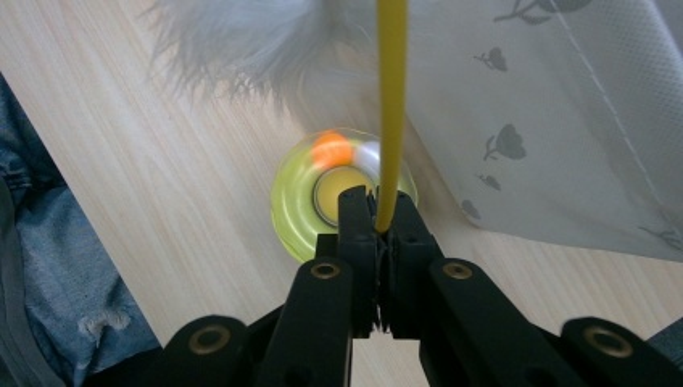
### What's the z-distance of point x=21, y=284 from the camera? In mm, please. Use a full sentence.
Point x=21, y=284 appears at a camera distance of 288 millimetres.

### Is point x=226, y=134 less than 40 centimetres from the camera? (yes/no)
Yes

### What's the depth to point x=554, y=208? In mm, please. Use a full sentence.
In camera coordinates, point x=554, y=208 has a depth of 174 millimetres.

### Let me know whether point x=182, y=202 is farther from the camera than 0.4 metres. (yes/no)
No

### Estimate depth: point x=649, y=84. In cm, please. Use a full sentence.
The range from the camera to point x=649, y=84 is 10.2 centimetres.

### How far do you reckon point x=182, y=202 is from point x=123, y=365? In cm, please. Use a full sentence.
The distance of point x=182, y=202 from point x=123, y=365 is about 18.6 centimetres.

